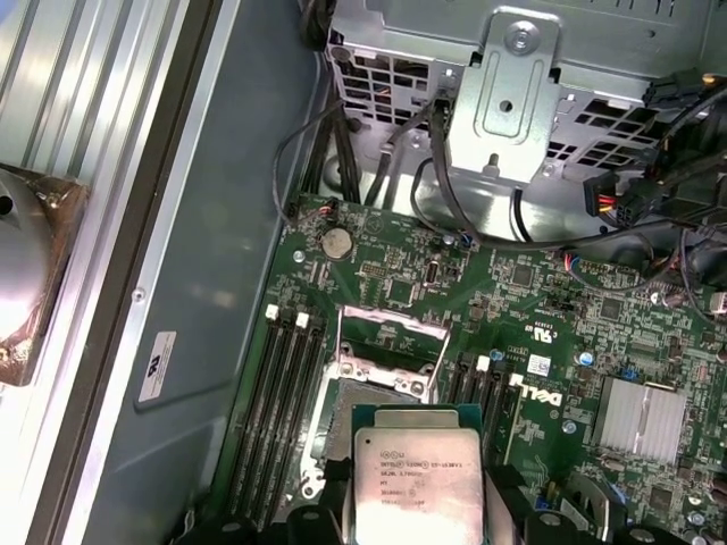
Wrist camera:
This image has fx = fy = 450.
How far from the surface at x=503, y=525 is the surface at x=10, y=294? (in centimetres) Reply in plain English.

Estimated: 35.2 cm.

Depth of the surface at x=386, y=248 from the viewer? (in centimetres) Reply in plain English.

30.0 cm, roughly.

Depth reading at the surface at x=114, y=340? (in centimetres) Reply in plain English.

The camera is 15.3 cm from the surface at x=114, y=340.

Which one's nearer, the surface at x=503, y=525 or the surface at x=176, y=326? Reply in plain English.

The surface at x=503, y=525 is nearer.

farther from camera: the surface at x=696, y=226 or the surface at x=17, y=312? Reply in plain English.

The more distant is the surface at x=17, y=312.

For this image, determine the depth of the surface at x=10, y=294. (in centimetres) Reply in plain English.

Looks like 31.4 cm.

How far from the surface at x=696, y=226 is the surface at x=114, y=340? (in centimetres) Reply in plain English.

They're about 29.2 cm apart.

